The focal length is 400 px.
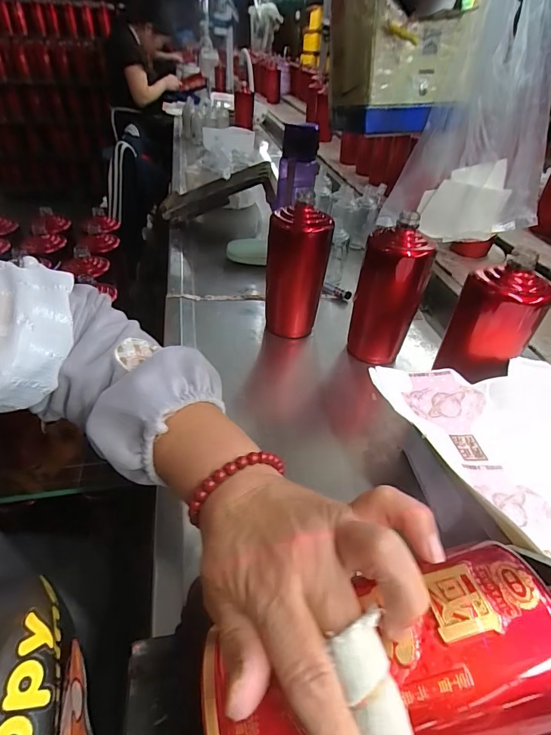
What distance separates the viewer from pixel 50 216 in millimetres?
896

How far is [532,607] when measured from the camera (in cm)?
18.1

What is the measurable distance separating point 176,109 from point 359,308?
221.2cm

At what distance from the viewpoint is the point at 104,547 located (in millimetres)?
464

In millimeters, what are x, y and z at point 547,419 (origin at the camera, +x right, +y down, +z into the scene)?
(275, 53, 407)

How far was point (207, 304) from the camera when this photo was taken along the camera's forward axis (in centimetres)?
64.9

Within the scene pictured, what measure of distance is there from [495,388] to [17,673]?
0.436 m

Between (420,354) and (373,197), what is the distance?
1.401 ft

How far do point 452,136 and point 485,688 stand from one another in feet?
1.822

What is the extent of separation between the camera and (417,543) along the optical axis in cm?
18.4

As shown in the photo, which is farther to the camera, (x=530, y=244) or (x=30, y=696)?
(x=530, y=244)

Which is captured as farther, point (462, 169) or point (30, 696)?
point (462, 169)

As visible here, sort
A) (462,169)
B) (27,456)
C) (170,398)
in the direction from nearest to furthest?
(170,398) → (462,169) → (27,456)

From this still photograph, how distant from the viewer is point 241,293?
2.282 feet

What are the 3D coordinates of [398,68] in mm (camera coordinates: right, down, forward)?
(140, -340, 457)

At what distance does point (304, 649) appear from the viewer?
155 millimetres

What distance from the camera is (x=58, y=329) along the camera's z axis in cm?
27.1

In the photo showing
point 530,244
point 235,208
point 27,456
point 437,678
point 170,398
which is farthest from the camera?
point 235,208

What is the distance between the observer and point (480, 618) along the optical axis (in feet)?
0.591

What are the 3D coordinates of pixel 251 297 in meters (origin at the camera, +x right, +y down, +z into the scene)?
(-0.040, -0.118, 0.679)

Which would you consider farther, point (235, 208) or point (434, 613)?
point (235, 208)

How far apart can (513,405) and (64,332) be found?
1.362 ft

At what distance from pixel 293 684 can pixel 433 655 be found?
0.067 m
